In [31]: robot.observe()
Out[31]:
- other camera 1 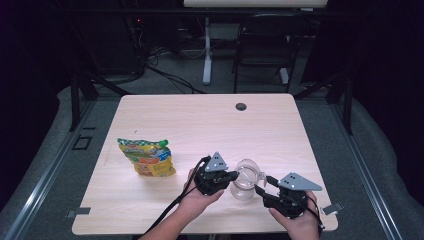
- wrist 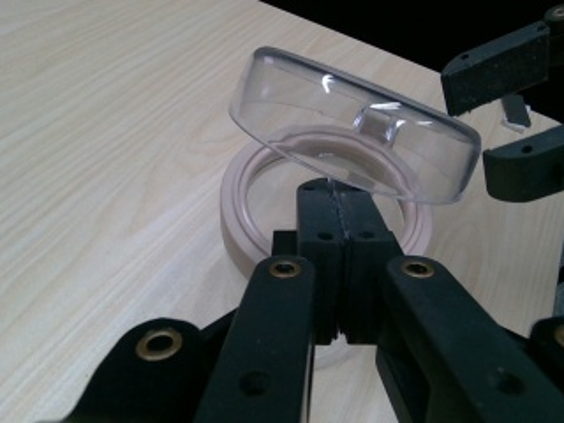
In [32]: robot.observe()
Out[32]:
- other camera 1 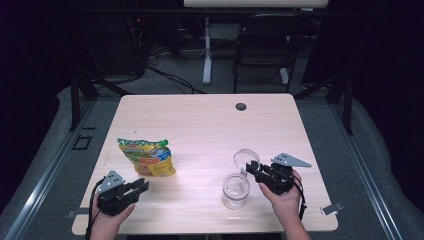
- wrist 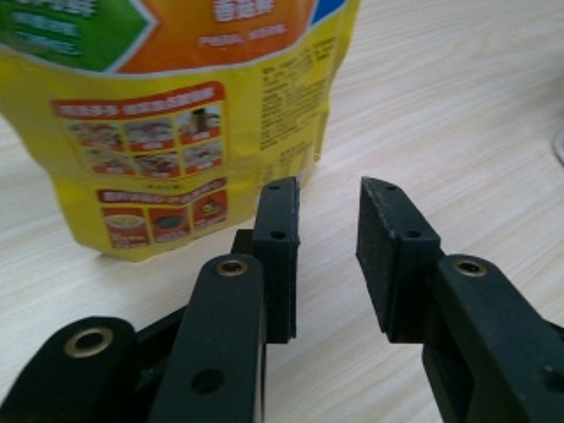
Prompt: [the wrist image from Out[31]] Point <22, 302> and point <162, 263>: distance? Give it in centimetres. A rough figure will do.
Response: Somewhere around 7 cm.

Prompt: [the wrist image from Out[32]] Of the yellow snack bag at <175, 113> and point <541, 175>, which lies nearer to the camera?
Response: I'd say the yellow snack bag at <175, 113>.

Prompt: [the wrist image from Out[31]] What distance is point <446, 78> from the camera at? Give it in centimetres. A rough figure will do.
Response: About 15 cm from the camera.

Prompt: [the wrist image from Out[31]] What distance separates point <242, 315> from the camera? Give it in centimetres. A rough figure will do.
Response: It's roughly 6 cm from the lens.

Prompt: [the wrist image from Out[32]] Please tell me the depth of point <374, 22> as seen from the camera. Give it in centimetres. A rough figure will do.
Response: Somewhere near 36 cm.

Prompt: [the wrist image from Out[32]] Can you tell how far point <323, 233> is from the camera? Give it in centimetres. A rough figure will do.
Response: 21 cm.

